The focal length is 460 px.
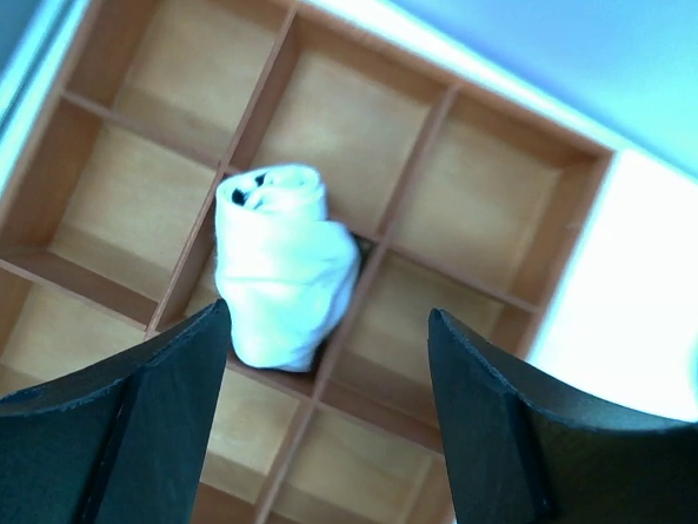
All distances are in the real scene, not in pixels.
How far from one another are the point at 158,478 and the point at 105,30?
0.22 metres

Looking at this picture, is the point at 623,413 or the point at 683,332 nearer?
the point at 623,413

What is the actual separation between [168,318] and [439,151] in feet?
0.57

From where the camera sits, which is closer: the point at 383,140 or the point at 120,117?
the point at 120,117

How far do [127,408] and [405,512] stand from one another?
0.772ft

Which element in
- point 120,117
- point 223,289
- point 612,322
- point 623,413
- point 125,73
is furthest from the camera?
point 612,322

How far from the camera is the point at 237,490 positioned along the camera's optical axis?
26.5 cm

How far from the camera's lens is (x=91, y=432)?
7.0 cm

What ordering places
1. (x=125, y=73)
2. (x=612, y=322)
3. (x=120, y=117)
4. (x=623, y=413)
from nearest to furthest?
(x=623, y=413) < (x=120, y=117) < (x=125, y=73) < (x=612, y=322)

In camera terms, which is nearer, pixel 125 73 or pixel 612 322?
pixel 125 73

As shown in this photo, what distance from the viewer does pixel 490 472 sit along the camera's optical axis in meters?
0.09

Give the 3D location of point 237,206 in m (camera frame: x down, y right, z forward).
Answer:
(-0.023, -0.046, 0.188)

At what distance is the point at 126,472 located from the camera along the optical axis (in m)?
0.08

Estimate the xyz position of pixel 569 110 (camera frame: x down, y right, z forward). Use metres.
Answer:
(-0.090, 0.131, 0.273)

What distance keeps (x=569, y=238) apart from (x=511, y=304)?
45mm

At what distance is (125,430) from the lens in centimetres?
8.1

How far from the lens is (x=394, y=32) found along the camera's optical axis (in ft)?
0.87

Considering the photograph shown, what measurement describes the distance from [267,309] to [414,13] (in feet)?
0.62

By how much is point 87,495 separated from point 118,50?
0.24m

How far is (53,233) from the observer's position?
0.836 ft

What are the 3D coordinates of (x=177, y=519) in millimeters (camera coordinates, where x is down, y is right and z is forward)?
(60, -40, 106)

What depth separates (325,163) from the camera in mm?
263

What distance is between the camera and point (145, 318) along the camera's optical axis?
226mm
